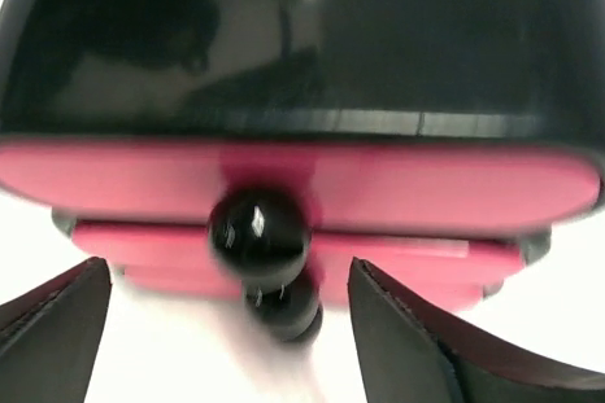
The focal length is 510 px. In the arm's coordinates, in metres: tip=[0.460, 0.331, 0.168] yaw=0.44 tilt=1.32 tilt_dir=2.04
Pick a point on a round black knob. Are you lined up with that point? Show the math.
Round black knob: at (259, 232)
Spot straight below the gripper: (228, 271)
Gap right in the image ≈ 0.011 m
Gap up in the image ≈ 0.006 m
Image right, in the arm's axes = (cos(yaw), sin(yaw)) = (cos(0.44), sin(0.44)) = (0.905, 0.426)
Image up, in the arm's axes = (-sin(yaw), cos(yaw)) = (-0.426, 0.905)
Move = gap right * image right + gap up * image up = 0.011 * (0.905, 0.426) + 0.006 * (-0.426, 0.905) = (0.007, 0.010) m
Goal = tip + move = (0.460, 0.331) + (0.007, 0.010) = (0.467, 0.341) m
Length of the move = sqrt(0.007^2 + 0.010^2) = 0.012 m
Lined up (within 0.02 m)? 0.012 < 0.02, so yes
